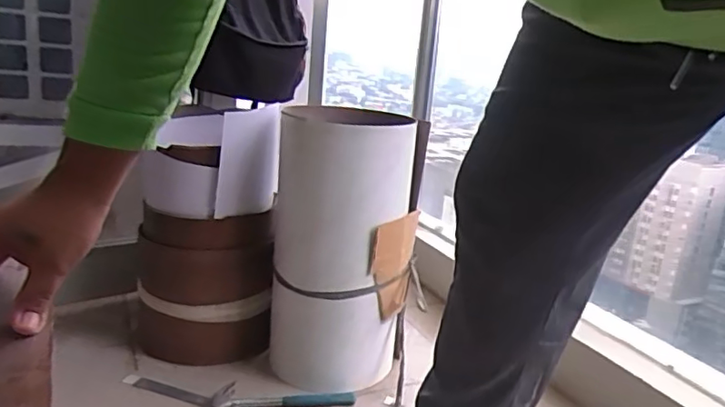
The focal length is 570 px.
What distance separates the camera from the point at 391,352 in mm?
1107

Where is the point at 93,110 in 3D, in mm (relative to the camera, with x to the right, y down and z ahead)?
(-214, -74, 456)

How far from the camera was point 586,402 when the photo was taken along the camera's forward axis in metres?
0.998

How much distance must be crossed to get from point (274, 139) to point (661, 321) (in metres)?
0.755

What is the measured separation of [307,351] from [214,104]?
559 mm

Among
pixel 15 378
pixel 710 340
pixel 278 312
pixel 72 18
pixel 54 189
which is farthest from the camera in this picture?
pixel 72 18

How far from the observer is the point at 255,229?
1.086 metres

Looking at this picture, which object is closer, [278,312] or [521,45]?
[521,45]

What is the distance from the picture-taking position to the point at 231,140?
973mm

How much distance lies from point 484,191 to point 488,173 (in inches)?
0.78

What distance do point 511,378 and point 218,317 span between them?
57.8 centimetres

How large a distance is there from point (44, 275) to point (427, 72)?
4.137ft

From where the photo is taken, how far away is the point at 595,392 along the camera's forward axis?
1.006 m

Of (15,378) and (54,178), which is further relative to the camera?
(54,178)

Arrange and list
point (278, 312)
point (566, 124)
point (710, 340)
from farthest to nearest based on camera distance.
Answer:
point (278, 312)
point (710, 340)
point (566, 124)

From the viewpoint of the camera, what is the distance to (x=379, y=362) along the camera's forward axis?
3.508 feet

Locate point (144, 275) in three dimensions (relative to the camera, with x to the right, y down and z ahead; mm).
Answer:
(-420, 139, 1102)

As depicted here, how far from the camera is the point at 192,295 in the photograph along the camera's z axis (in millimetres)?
992

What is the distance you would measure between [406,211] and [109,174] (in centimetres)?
63.0

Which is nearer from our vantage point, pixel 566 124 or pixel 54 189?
pixel 54 189

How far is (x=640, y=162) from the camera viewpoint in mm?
546

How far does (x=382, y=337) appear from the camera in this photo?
3.546 feet

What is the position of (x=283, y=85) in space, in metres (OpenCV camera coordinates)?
(-0.160, -0.237, 1.157)
